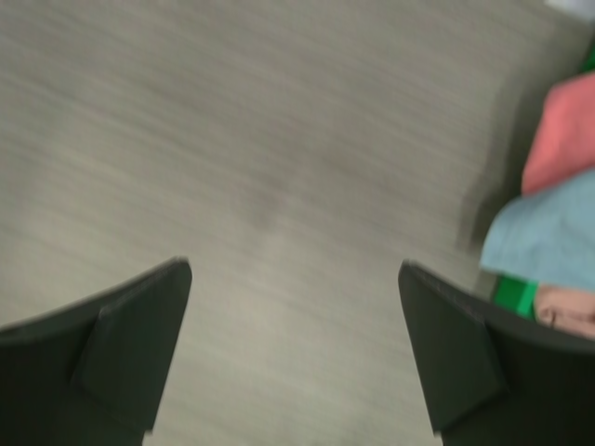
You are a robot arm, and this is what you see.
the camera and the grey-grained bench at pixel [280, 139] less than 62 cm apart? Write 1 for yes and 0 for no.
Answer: 1
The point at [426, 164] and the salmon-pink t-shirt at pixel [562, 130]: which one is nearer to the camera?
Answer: salmon-pink t-shirt at pixel [562, 130]
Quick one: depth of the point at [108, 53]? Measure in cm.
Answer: 37.6
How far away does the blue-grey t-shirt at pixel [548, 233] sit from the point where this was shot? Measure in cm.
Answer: 33.0
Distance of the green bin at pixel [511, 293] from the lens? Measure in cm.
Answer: 37.3
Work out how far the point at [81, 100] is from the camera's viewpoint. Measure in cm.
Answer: 37.7
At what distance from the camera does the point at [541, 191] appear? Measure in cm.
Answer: 33.5
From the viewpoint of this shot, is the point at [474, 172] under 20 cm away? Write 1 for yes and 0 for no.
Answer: 0
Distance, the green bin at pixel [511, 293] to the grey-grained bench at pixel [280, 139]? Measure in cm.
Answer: 29.0
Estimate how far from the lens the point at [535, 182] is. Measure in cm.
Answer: 34.3
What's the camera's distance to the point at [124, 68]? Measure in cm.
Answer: 37.7
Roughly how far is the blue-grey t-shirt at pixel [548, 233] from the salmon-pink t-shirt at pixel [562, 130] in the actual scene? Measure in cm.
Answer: 9.4
